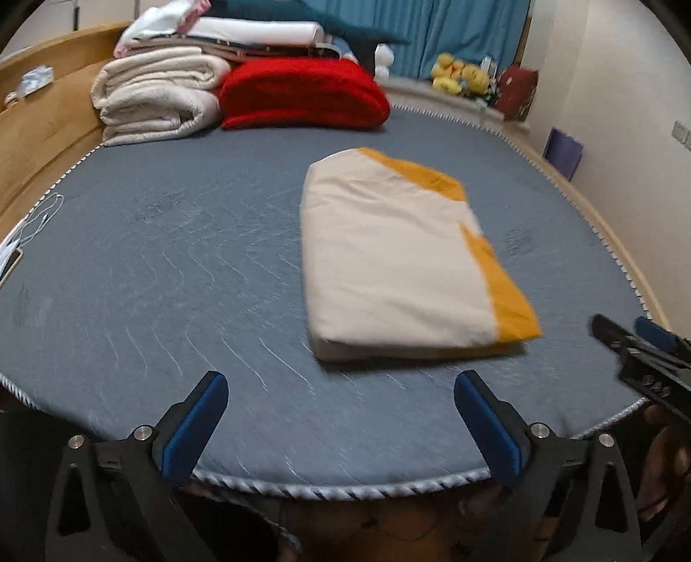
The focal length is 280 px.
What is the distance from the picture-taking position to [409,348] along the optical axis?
0.882 ft

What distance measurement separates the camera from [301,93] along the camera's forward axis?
2.261 ft

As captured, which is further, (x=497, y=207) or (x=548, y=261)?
(x=497, y=207)

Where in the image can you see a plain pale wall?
(634, 97)

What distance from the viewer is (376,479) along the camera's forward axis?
20.7 centimetres

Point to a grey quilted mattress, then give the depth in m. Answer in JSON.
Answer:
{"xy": [162, 264], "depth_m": 0.352}

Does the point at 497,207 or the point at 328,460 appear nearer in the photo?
the point at 328,460

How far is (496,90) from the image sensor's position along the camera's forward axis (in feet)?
3.704

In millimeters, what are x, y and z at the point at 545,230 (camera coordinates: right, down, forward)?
(519, -134, 577)

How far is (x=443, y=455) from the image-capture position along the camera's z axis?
227 millimetres

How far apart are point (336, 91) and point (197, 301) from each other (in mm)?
713

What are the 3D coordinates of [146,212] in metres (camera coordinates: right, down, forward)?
(-0.393, -0.141, 0.435)

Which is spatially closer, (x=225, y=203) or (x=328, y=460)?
(x=328, y=460)

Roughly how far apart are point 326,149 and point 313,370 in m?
0.597

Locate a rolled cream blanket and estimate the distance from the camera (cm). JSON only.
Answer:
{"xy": [153, 97], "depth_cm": 59.2}

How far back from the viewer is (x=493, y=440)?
73 mm

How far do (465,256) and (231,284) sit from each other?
0.308 metres

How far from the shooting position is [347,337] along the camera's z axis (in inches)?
9.81

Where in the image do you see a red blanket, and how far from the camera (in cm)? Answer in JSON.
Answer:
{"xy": [302, 95], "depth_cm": 69.4}

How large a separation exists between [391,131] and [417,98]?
51.0 cm

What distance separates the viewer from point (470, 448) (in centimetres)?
23.3
